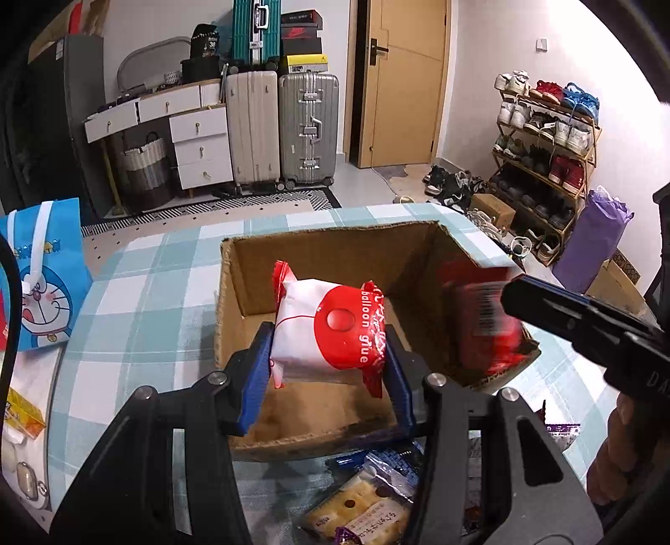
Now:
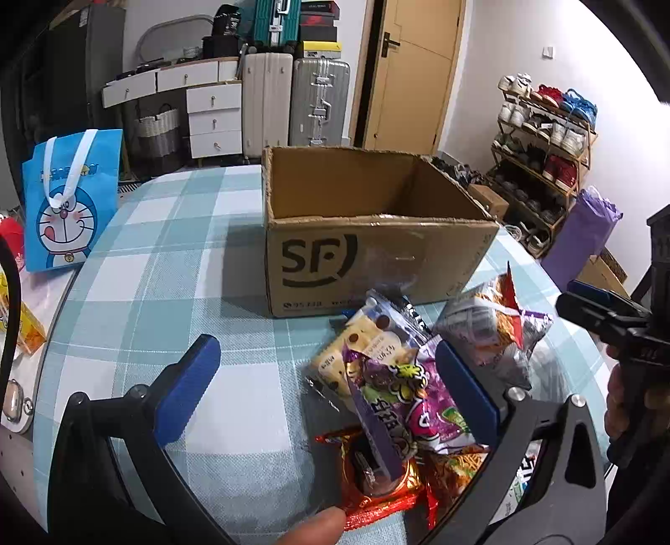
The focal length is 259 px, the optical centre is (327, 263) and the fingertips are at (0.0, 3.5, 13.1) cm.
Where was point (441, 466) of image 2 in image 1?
out of view
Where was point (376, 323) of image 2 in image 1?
[376, 492]
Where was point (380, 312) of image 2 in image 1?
[379, 483]
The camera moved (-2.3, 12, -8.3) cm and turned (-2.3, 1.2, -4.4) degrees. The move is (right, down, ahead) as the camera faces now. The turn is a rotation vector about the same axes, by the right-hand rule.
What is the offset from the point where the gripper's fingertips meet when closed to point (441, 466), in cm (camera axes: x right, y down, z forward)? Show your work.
Match in image 1: out of view, so can't triangulate
Depth ≈ 14.1 cm
Right of the camera ≈ 9.0 cm
Down from the camera ≈ 15.9 cm
From the fingertips = (right, down, depth) − fingertips = (9.0, 15.9, 14.1) − (0.0, 3.5, 13.1) = (9.0, 12.4, 1.0) cm
Between the fingers? no
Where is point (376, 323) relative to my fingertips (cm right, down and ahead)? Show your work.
Match in image 1: (376, 492)
Lens distortion: too large to triangulate
Depth ≈ 23.2 cm
Right of the camera ≈ 4.5 cm
Down from the camera ≈ 5.5 cm
From the fingertips = (right, down, depth) − fingertips = (4.5, 5.5, 23.2) − (0.0, 3.5, 13.1) = (4.5, 2.0, 10.1) cm
Between the fingers? no
